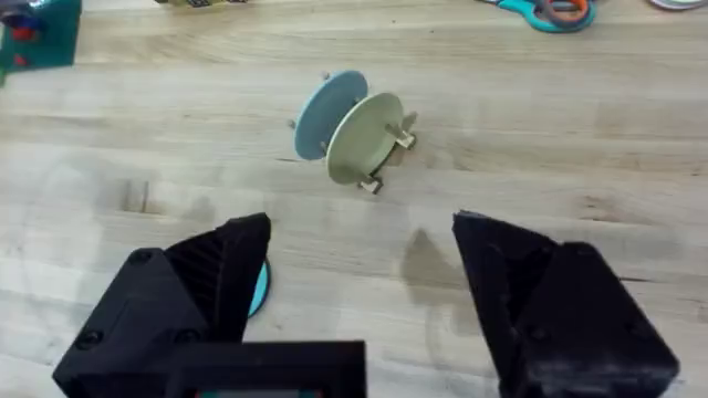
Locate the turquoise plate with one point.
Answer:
[258, 290]

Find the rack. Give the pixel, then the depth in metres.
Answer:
(356, 126), 0.411 metres

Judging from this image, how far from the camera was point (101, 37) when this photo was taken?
0.65 metres

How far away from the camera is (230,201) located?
54.6 cm

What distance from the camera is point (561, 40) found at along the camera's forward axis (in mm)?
470

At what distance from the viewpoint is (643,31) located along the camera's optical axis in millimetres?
450

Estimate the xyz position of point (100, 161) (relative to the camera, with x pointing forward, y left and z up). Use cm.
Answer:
(61.2, 39.2, 4.8)

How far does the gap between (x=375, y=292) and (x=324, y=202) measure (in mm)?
127

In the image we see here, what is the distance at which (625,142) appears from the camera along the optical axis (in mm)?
437

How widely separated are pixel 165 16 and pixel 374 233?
47.4 centimetres

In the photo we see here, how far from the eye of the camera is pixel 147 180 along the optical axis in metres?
0.58

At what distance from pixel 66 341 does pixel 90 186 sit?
0.736 feet

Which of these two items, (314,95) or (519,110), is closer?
(314,95)

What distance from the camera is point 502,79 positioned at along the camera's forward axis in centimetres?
48.1

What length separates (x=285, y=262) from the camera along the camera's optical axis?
1.680 ft

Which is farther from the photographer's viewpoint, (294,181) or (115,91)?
(115,91)

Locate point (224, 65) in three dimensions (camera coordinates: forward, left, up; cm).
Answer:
(58.3, 19.4, 18.4)

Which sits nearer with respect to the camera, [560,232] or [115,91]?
[560,232]

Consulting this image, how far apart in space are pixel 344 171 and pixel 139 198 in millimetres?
331
